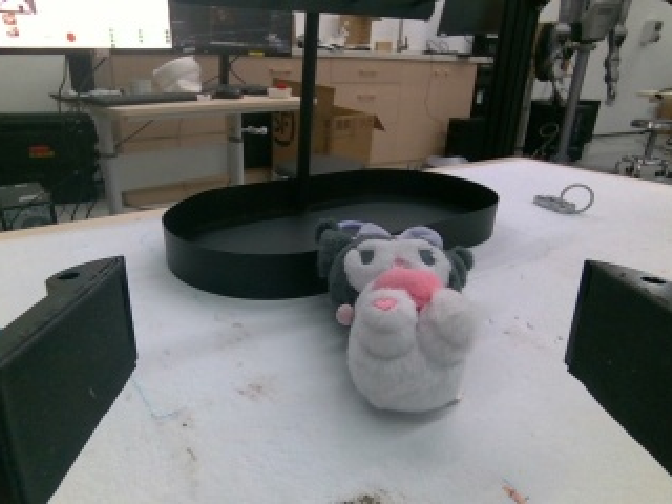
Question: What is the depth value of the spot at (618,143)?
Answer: 440.6 centimeters

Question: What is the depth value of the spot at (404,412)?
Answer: 19.3 centimeters

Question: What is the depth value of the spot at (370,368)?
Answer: 17.2 centimeters

